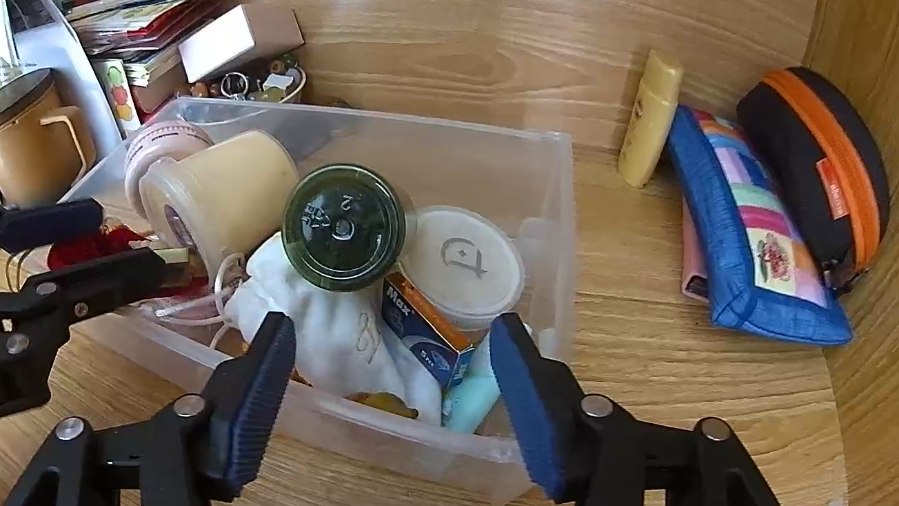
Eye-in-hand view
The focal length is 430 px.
| distance the white pouch located at <342, 332> to the green bottle located at <344, 229> (centimeters) | 4.4 |
| the white pouch located at <342, 332> camera distance (centimeters) | 15.2 |
| grip width for the green bottle located at <344, 229> (centimeters) | 4.0 |
| the green bottle located at <344, 229> depth (from camera) (centimeters) | 13.2 |
